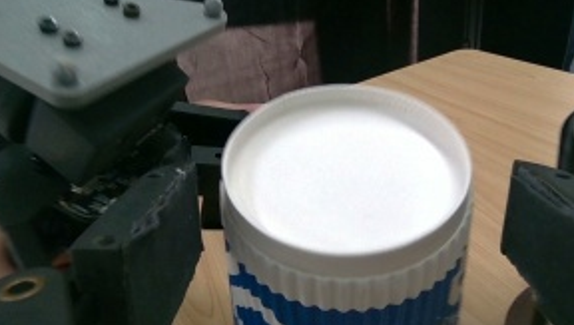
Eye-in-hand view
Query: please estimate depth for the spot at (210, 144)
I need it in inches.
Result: 7.4
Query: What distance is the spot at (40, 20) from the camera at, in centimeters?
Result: 12.5
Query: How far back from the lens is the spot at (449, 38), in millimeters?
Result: 1565
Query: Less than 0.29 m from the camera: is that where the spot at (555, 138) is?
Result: No
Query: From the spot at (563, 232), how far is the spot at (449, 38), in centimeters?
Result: 165.6
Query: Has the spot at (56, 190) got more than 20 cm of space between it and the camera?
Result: No
